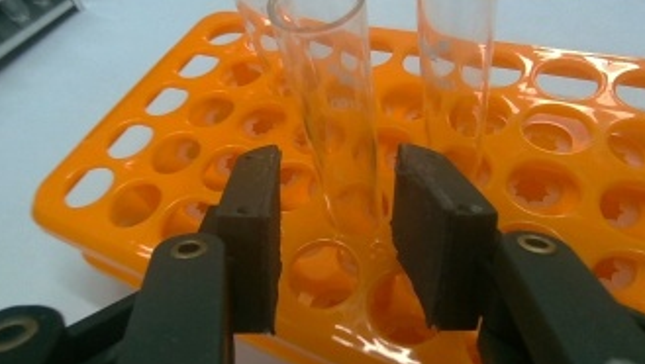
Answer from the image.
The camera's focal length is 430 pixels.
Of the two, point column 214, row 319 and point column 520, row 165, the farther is point column 520, row 165.
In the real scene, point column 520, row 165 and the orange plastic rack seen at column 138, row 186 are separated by 12cm, point to point.
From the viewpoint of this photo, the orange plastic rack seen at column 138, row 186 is 14cm away.
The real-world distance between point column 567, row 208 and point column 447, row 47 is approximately 6cm.
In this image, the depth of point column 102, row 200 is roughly 14cm.
